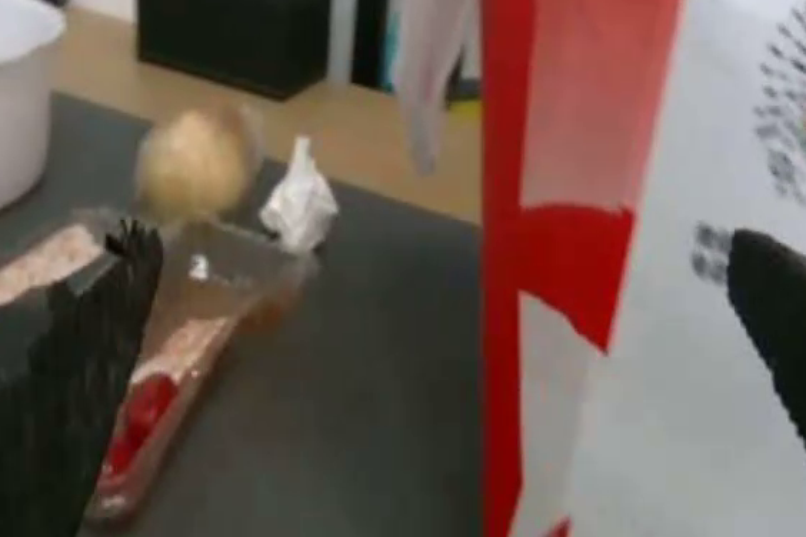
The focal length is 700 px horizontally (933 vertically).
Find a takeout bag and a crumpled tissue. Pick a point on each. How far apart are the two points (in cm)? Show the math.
Takeout bag: at (793, 213), depth ≈ 17.3 cm
Crumpled tissue: at (297, 200), depth ≈ 50.8 cm
Offset across the image ≈ 17.2 cm
Depth offset = 50.8 - 17.3 = 33.5 cm
Total distance = √(offset across the image² + depth offset²) = √(17.2² + 33.5²) = 37.7 cm
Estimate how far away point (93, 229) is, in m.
0.478
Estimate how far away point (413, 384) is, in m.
0.426
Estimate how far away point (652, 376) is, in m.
0.198
